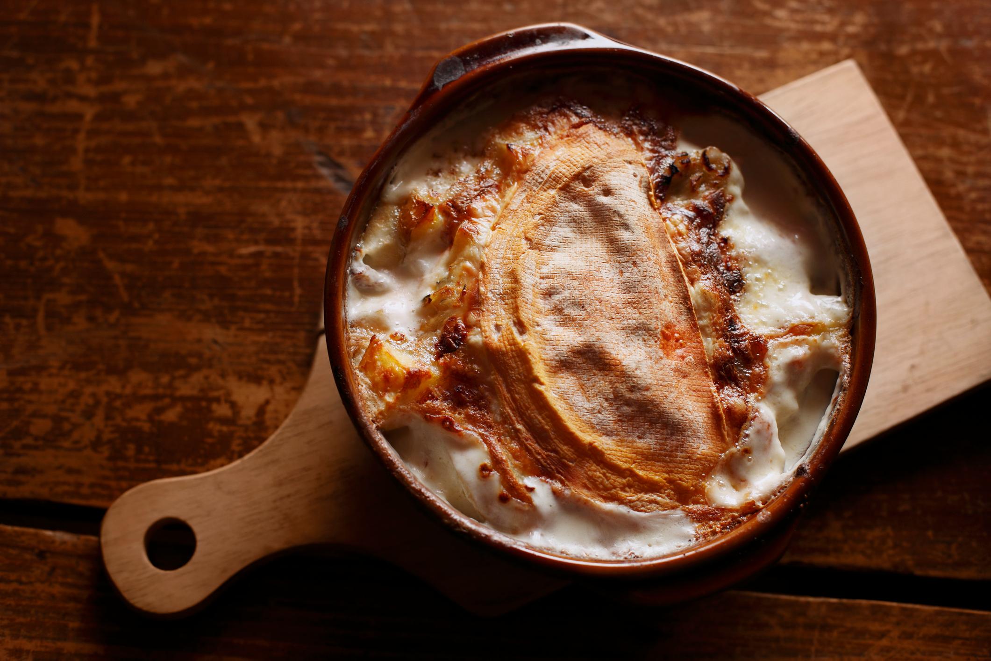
The length of the terracotta dish handle near (x=510, y=51) is about 8 centimeters.
The real width of the rim of ceramic dish is roughly 18 centimeters.
